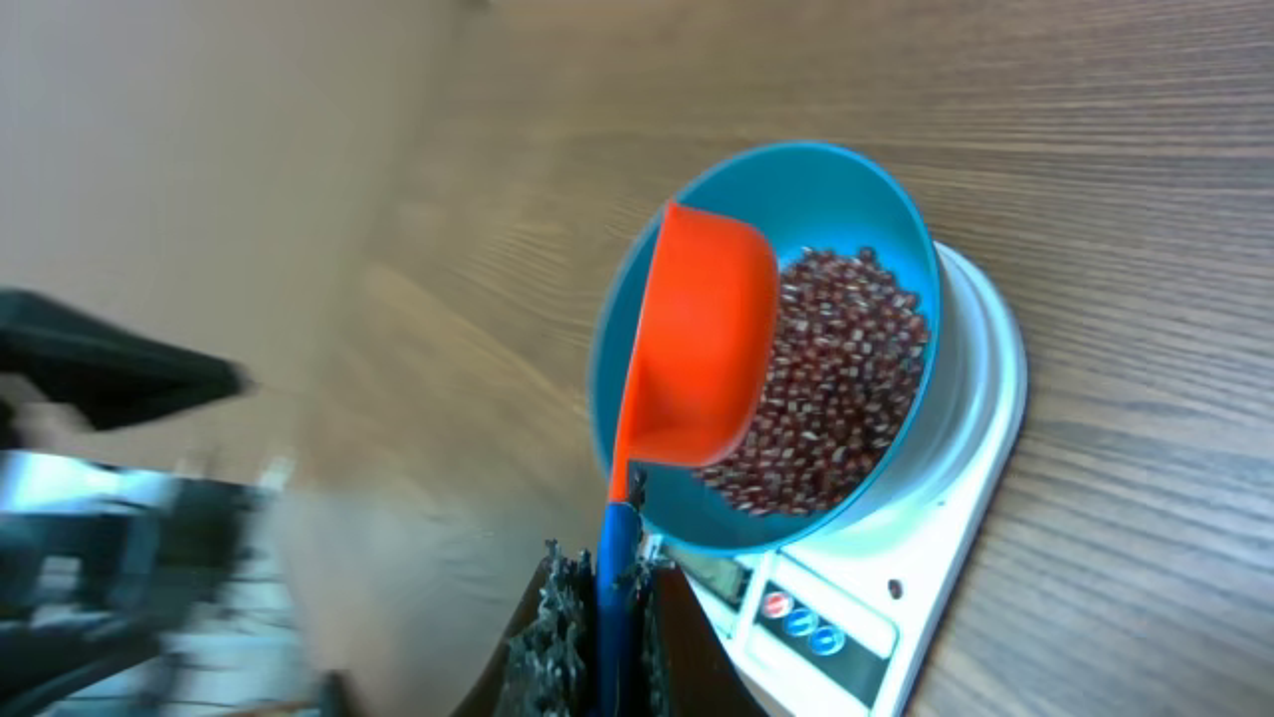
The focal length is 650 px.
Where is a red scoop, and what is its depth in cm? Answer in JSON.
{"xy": [695, 341], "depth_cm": 13.3}
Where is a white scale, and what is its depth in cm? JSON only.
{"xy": [988, 431], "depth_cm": 25.3}
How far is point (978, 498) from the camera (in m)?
0.25
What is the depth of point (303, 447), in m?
0.90
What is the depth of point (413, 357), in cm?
72.2
